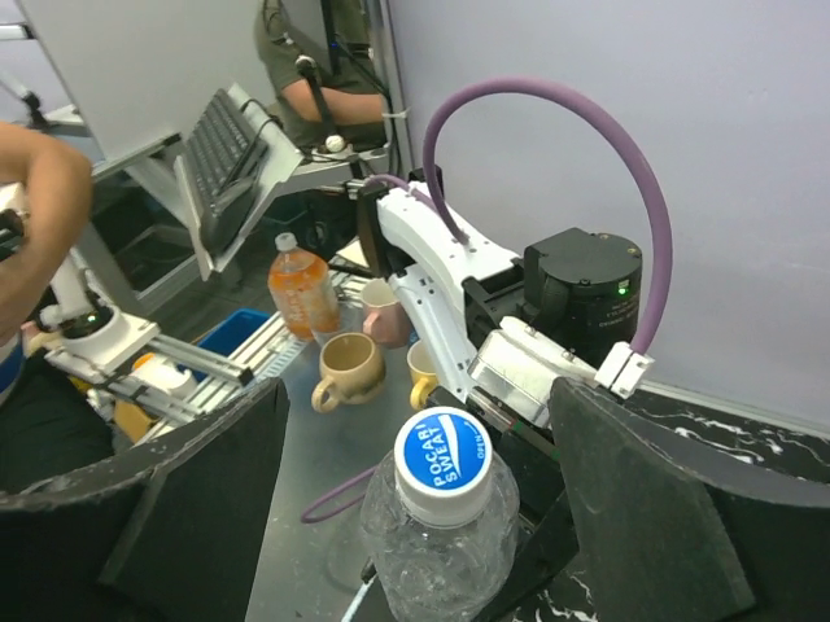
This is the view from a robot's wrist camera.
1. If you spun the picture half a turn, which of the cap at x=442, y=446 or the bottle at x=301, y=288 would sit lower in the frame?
The bottle.
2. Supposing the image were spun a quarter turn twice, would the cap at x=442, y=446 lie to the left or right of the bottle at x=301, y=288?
Left.
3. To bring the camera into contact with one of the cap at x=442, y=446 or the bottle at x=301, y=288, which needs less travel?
The cap.
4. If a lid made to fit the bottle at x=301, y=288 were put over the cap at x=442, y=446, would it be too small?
No.
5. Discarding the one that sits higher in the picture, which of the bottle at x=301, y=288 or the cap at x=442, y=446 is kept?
The cap.
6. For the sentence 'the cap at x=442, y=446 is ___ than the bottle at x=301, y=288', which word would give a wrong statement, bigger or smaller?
Bigger.
